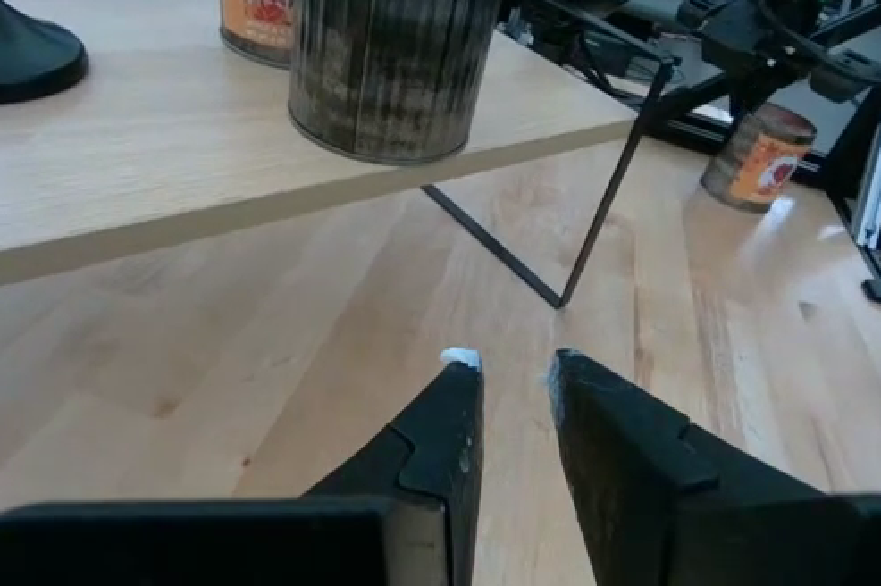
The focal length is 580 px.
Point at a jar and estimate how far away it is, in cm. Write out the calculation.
Pixel: (760, 154)
Opposite edges: (727, 204), (789, 111)
Size in the image = √((789 − 727)² + (204 − 111)²) = 112 px
Actual size ≈ 10.4 cm
Distance = focal length × actual size ÷ size in the image = 580 × 10.4 ÷ 112 = 53.9 cm
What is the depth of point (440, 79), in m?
0.204
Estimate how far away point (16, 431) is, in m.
0.259
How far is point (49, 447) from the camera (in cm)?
25.7
